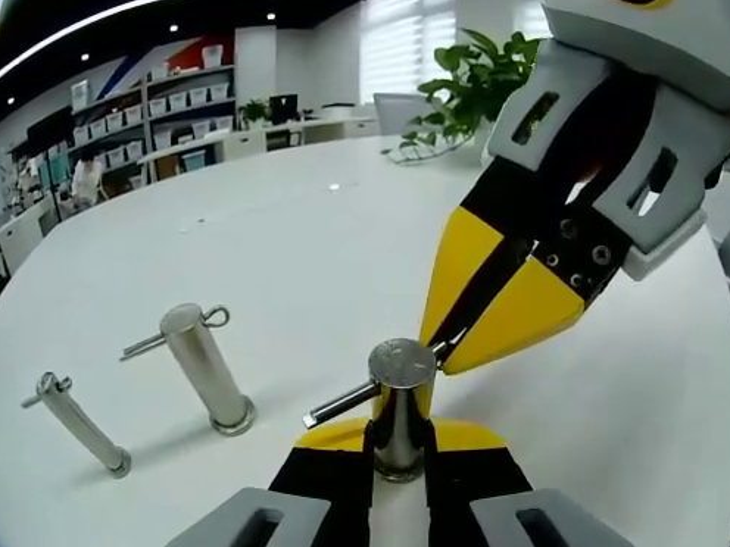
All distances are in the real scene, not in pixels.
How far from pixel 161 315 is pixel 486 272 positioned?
24.0 cm

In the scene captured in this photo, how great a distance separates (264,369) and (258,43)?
583.2 centimetres

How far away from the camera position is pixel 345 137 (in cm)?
302.1

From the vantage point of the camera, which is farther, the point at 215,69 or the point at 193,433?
the point at 215,69

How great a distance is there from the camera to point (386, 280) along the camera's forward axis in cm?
24.4

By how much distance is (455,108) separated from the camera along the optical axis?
64.3cm

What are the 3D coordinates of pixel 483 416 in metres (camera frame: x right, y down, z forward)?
(0.057, 0.070, 0.132)

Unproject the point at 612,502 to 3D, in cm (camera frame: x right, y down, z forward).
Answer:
(10.7, 10.2, 7.5)

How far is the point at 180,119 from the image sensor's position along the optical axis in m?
3.835

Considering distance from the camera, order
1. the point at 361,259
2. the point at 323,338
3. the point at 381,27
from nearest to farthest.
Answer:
the point at 323,338 < the point at 361,259 < the point at 381,27

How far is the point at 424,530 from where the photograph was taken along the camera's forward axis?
8.8 centimetres

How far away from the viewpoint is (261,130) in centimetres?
256.1

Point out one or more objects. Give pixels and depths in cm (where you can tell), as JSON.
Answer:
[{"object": "counter", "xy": [343, 247], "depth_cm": 29.8}, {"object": "thin cotter pin", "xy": [337, 403]}]

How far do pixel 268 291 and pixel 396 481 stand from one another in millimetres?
172

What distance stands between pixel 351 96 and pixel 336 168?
423.4 centimetres

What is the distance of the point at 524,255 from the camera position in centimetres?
9.3

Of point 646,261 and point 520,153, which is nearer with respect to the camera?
point 646,261

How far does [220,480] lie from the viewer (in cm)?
10.7
